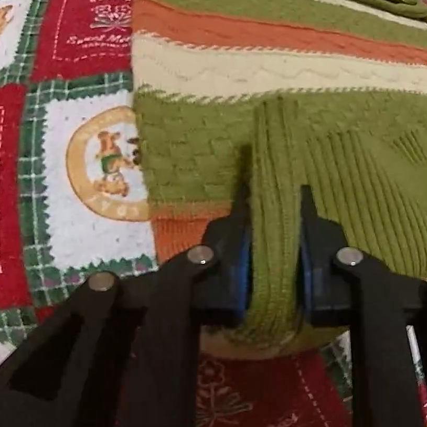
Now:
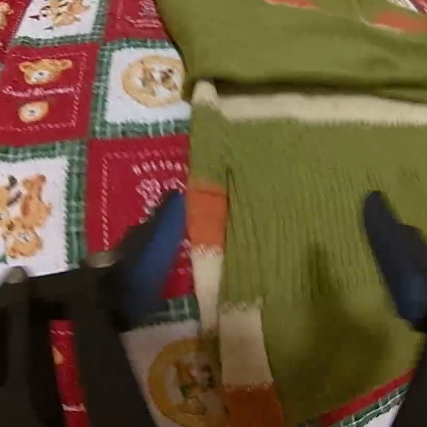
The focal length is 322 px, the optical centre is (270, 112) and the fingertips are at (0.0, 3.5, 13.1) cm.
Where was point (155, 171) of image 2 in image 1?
[108, 0]
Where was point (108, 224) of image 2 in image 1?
[60, 29]
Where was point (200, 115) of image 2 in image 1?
out of view
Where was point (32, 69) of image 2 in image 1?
out of view
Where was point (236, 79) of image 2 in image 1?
out of view
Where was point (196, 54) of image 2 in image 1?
out of view
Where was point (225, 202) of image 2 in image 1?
[168, 10]
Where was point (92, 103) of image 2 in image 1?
out of view
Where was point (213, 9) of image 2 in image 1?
out of view
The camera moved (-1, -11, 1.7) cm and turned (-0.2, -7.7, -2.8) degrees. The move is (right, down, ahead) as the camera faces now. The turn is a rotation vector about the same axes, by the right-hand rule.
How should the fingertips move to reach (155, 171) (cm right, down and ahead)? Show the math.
Same point in image 1: (108, 0)
Lens distortion: too large to triangulate
Depth by eye ~ 17.1 cm
Right of the camera ~ -6.5 cm
Down from the camera ~ 3.3 cm
Offset = (right, down, depth) - fingertips = (-6.5, 3.3, 17.1) - (0.0, 3.5, 13.1) = (-6.5, -0.2, 4.0) cm
Between the fingers? no
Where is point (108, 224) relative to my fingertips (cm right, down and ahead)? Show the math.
Same point in image 1: (60, 29)
Lens distortion: too large to triangulate
Depth by eye ~ 14.3 cm
Right of the camera ~ -8.3 cm
Down from the camera ~ 5.7 cm
Offset = (right, down, depth) - fingertips = (-8.3, 5.7, 14.3) - (0.0, 3.5, 13.1) = (-8.3, 2.2, 1.2) cm
Between the fingers? no
